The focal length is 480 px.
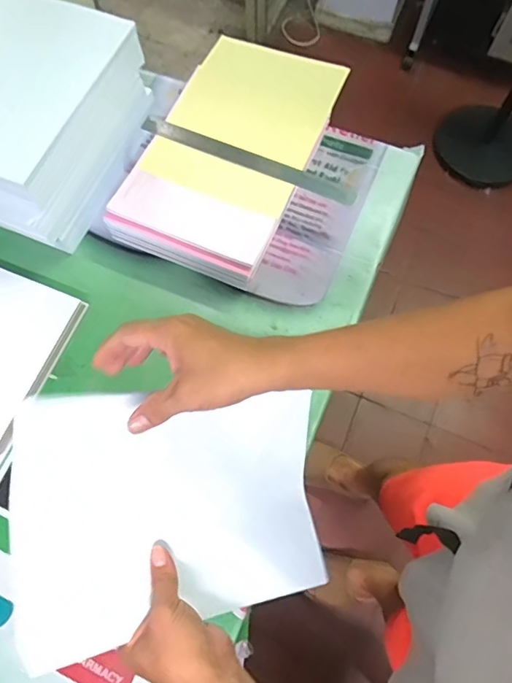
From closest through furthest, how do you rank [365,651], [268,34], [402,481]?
[402,481] → [365,651] → [268,34]

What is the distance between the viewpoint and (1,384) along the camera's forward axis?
60.6 centimetres

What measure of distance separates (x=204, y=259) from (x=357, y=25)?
1.628 meters

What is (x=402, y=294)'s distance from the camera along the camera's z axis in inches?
57.91

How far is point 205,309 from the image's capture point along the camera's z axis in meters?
0.657

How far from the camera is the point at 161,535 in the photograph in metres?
0.463

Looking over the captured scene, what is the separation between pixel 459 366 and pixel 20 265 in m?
0.610

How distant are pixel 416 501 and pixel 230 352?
1.381 feet

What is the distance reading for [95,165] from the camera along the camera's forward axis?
66.1 cm

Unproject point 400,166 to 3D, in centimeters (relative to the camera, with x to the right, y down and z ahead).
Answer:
(21.9, -26.5, 72.1)

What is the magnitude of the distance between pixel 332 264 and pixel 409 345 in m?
0.345

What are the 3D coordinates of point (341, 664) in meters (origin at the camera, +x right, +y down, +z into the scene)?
(0.207, 0.778, 1.149)

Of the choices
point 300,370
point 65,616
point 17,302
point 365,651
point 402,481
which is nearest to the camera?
point 300,370

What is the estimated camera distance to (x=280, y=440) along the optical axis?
526 mm

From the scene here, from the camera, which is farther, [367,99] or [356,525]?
[367,99]

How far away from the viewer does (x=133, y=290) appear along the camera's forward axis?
667mm

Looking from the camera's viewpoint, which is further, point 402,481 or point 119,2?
point 119,2

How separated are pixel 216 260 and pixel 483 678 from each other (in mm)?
493

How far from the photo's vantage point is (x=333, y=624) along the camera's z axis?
1.186 metres

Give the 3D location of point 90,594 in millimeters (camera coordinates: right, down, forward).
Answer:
(-145, 221, 417)

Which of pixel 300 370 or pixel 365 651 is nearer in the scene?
pixel 300 370

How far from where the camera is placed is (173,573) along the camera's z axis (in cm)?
42.1

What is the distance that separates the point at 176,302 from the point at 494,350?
17.15 inches
